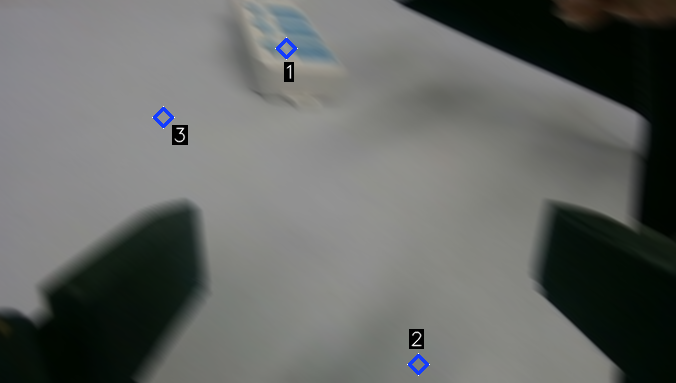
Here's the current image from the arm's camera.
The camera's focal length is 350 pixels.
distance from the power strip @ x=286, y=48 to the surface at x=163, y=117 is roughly 11.6 centimeters
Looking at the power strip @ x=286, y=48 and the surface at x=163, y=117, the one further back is the power strip @ x=286, y=48.
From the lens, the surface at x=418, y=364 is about 15.5 centimeters away.
